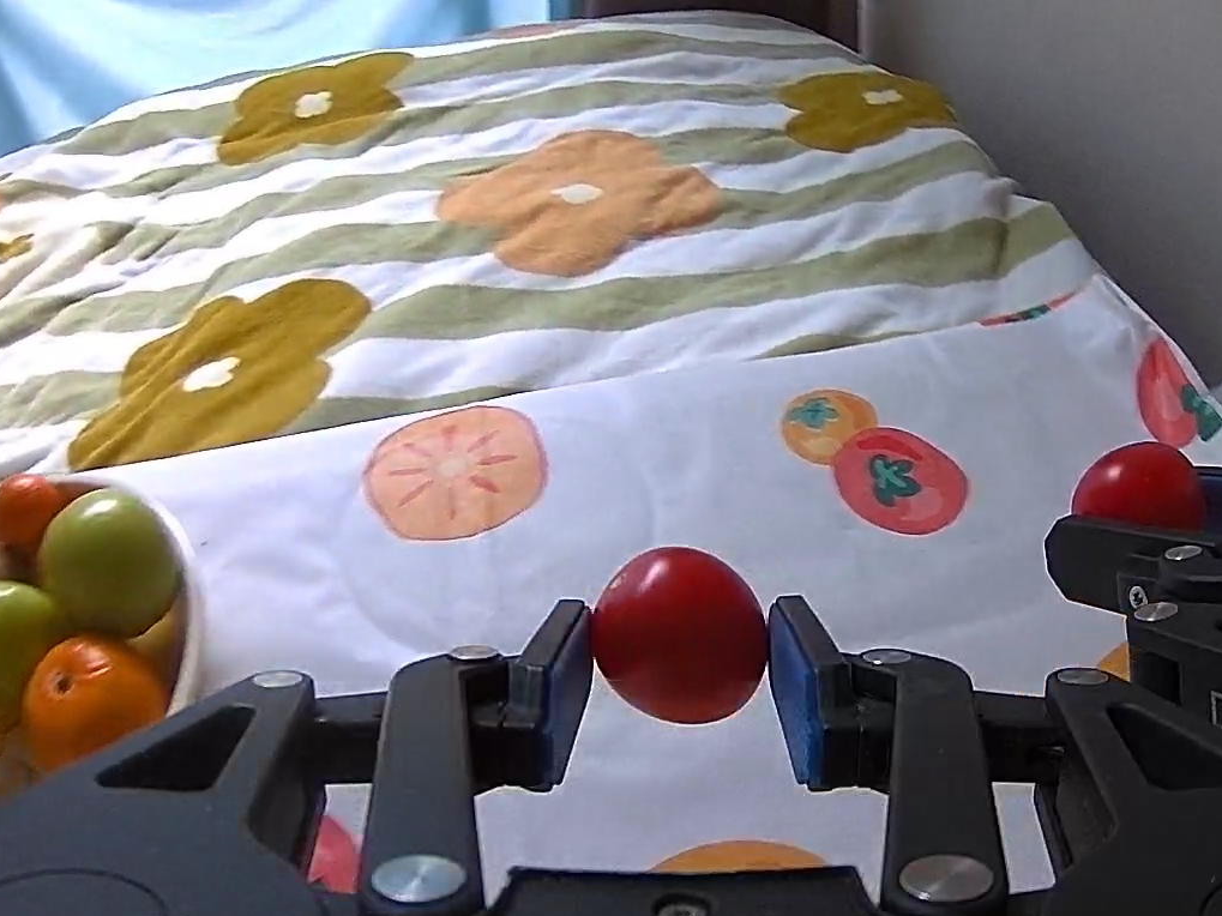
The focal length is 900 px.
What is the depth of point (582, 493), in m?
0.370
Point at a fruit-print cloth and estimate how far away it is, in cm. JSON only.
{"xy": [650, 511], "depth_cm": 36.3}
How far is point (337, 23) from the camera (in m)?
1.362
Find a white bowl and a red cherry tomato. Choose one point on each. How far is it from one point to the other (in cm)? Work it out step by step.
White bowl: pixel (179, 606), depth ≈ 28.3 cm
Red cherry tomato: pixel (678, 650), depth ≈ 14.2 cm
Difference across the image ≈ 18.4 cm
Depth difference = 28.3 - 14.2 = 14.1 cm
Distance = √(difference across the image² + depth difference²) = √(18.4² + 14.1²) = 23.2 cm
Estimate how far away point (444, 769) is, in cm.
7.9
